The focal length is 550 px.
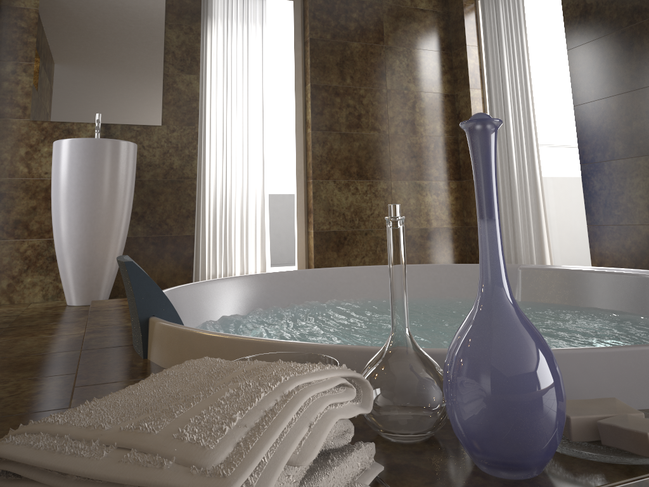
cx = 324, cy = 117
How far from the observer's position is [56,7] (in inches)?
138

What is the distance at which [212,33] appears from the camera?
3.85m

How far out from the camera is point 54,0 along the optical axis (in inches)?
138

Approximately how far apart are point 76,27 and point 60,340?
83.8 inches

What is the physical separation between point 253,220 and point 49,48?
5.58 feet

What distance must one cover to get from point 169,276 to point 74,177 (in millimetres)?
911

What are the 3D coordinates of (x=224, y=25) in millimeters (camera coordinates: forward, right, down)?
(3860, -708, -646)

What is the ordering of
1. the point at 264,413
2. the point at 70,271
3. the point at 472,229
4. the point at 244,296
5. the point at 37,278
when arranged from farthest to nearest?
the point at 472,229
the point at 37,278
the point at 70,271
the point at 244,296
the point at 264,413

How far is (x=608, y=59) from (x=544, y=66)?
119 cm

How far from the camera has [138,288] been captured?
1.21 m

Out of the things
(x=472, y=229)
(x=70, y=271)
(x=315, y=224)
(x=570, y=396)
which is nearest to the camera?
(x=570, y=396)

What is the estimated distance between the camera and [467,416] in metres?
0.60

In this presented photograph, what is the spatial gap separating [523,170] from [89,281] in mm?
2748

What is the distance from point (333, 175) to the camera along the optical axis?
399 cm

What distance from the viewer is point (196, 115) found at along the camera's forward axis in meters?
3.71

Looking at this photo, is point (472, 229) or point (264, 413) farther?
point (472, 229)

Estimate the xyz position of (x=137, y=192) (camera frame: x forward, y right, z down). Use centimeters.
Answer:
(348, -119, 48)

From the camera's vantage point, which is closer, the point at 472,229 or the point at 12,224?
the point at 12,224

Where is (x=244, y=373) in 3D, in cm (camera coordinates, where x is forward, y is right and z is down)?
(63, -9, 29)

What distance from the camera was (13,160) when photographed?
3.26 meters

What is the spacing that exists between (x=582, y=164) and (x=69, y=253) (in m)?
2.96

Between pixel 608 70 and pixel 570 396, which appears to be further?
pixel 608 70

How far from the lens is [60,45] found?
347 cm
